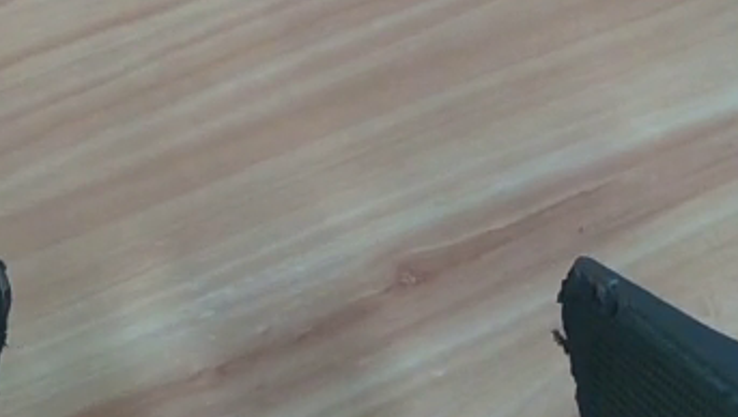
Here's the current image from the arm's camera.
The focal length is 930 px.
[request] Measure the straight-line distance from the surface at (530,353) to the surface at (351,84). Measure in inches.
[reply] Roughly 3.4 in in a straight line.
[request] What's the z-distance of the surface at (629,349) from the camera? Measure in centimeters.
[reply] Depth: 12.1 cm.
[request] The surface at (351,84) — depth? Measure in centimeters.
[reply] Somewhere near 26.0 cm.
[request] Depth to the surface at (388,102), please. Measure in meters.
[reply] About 0.261 m from the camera.
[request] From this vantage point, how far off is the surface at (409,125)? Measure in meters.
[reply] Approximately 0.260 m.
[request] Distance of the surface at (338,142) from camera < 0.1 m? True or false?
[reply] False
